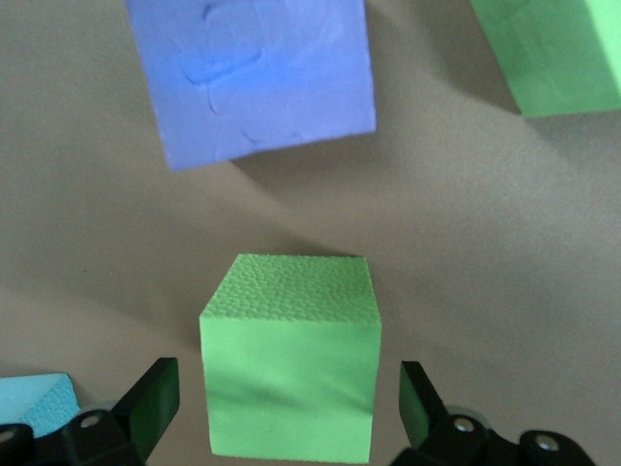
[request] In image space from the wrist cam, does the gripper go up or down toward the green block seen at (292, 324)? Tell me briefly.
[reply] Move the hand up.
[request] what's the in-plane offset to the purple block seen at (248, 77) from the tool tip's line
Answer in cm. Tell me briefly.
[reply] Needs 1 centimetre left and 11 centimetres up to point at the purple block seen at (248, 77).
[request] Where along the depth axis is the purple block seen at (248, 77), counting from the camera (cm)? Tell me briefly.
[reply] Looks like 10 centimetres.
